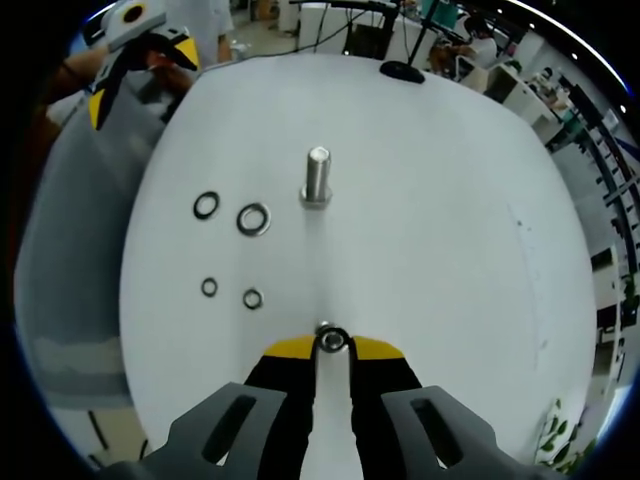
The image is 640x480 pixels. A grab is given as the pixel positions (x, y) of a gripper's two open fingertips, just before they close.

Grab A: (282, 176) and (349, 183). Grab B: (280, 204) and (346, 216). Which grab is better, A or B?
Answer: A

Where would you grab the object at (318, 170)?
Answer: [[294, 163], [342, 191]]

